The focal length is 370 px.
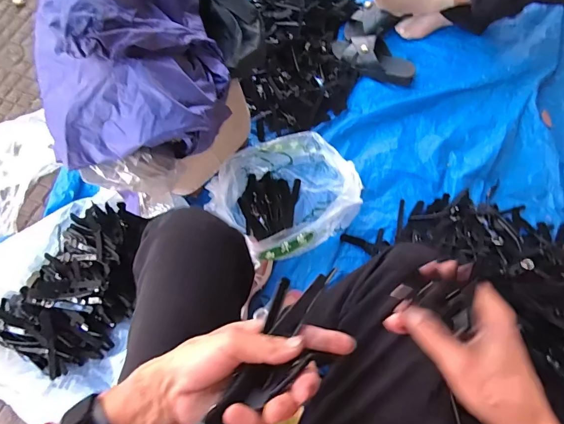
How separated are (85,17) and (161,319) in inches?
16.00

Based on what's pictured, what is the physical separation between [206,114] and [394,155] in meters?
0.485

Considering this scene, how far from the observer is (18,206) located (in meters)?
0.929

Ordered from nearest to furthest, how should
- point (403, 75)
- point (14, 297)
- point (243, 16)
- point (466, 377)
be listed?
point (466, 377)
point (243, 16)
point (14, 297)
point (403, 75)

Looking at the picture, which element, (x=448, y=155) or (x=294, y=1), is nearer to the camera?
(x=448, y=155)

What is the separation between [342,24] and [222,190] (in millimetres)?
627

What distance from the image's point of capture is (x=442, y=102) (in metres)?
0.919

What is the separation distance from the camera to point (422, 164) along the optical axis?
850 mm

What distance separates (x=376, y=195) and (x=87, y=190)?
0.678 meters

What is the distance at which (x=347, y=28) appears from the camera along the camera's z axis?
1.021m

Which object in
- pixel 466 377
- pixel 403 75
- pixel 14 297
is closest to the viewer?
pixel 466 377

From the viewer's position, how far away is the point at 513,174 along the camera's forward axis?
0.826 metres

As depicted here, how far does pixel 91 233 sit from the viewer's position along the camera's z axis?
76.0 centimetres

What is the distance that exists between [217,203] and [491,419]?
0.597m

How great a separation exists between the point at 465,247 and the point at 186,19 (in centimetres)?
67.6

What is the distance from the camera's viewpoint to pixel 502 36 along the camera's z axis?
96.1 cm

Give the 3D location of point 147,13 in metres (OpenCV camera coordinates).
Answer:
(-0.210, -0.313, 0.584)

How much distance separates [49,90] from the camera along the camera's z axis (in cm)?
56.9

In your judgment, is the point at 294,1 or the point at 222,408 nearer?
the point at 222,408

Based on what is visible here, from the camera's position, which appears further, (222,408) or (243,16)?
(243,16)

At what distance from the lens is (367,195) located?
86.3 cm

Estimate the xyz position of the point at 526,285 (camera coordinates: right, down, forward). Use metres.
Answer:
(0.459, 0.137, 0.663)

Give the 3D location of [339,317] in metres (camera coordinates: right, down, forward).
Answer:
(0.075, 0.137, 0.477)
